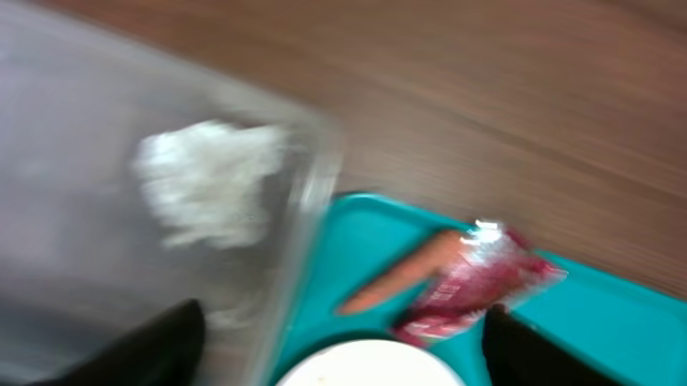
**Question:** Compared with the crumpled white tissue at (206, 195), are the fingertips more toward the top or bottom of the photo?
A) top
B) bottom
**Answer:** B) bottom

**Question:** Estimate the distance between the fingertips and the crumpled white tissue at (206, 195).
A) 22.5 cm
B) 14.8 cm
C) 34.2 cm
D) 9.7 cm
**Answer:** A) 22.5 cm

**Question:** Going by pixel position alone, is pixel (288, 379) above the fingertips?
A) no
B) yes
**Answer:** A) no

